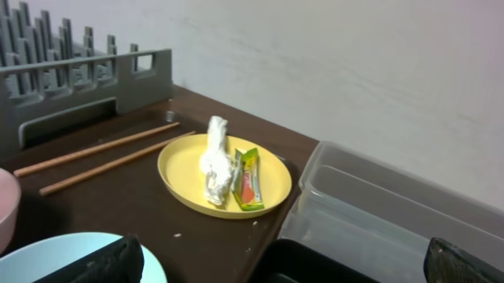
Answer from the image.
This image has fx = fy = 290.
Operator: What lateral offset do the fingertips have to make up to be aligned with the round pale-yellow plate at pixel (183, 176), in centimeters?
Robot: Should be 13.2 cm left.
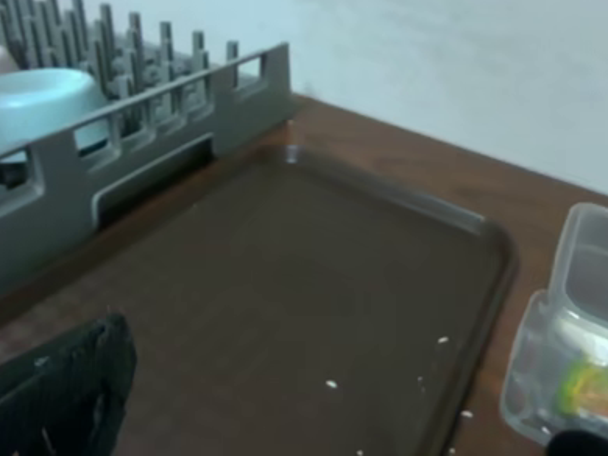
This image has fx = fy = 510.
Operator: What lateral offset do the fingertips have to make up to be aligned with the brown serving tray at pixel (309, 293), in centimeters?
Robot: Should be 5.4 cm left.
